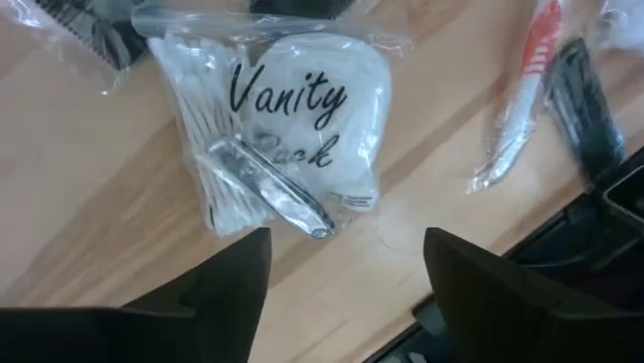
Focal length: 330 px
Can you see if the silvery clipper seen at (x=271, y=187) is left of the fingertips?
Answer: yes
How far ahead of your fingertips is the silvery clipper seen at (x=271, y=187), counting only the way the gripper faces? (Unit: millimetres) A rough figure will do. Spell it out.
Answer: forty-three millimetres
